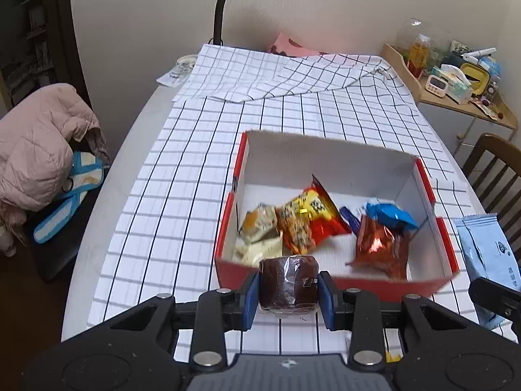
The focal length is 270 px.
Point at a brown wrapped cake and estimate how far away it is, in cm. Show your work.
Position in the image: (288, 286)
Edge pixels: (287, 313), (289, 256)
Size in the image = sqrt((289 - 287)^2 + (313 - 256)^2) = 57 px
True size: about 3.1 cm
Distance from the camera = focal length * true size / size in the image = 270 * 3.1 / 57 = 14.7 cm
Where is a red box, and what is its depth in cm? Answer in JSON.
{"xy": [233, 272], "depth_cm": 26.7}
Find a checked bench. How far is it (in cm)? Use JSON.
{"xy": [174, 188], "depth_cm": 43.8}
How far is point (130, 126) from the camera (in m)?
1.08
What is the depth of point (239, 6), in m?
0.76
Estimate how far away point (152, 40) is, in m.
0.79
